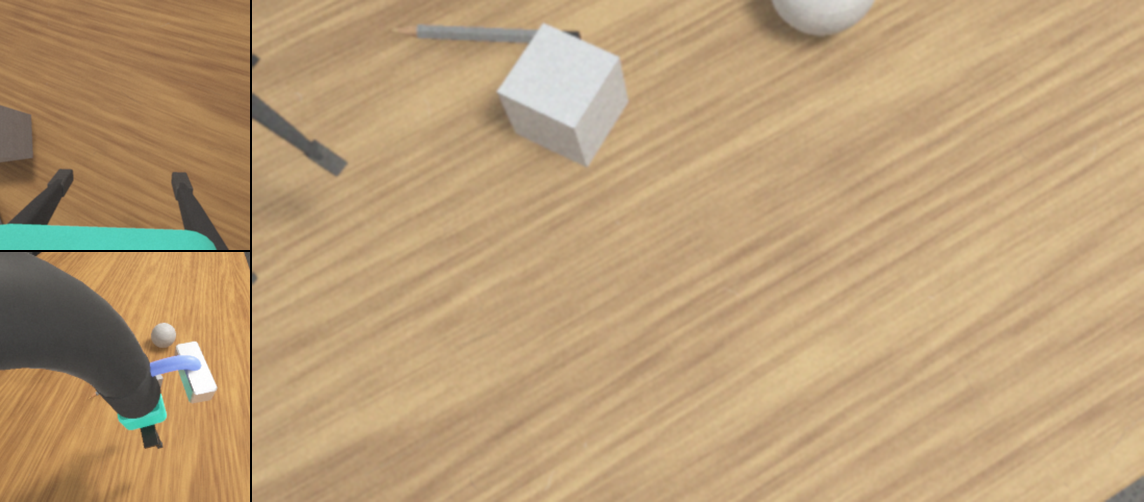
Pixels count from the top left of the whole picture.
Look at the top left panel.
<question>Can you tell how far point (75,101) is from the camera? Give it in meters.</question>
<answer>About 0.257 meters</answer>
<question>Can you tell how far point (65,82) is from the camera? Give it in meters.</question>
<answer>About 0.263 meters</answer>
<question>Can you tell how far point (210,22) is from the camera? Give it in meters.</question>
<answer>About 0.236 meters</answer>
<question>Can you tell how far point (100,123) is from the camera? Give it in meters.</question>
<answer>About 0.246 meters</answer>
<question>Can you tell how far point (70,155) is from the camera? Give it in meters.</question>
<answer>About 0.248 meters</answer>
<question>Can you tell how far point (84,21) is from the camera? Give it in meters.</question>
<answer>About 0.270 meters</answer>
